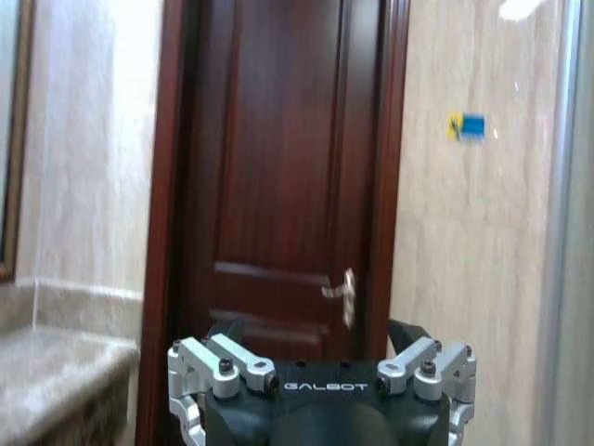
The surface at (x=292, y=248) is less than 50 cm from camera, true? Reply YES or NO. NO.
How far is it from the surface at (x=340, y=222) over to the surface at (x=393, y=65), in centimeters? 43.4 cm
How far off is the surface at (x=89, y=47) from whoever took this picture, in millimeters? It's about 1033 mm away.
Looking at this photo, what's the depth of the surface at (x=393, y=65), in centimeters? Somewhere near 100.2 cm.
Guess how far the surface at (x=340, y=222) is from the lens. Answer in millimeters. The surface at (x=340, y=222) sits about 1097 mm away.
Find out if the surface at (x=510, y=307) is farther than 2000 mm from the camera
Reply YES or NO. NO.
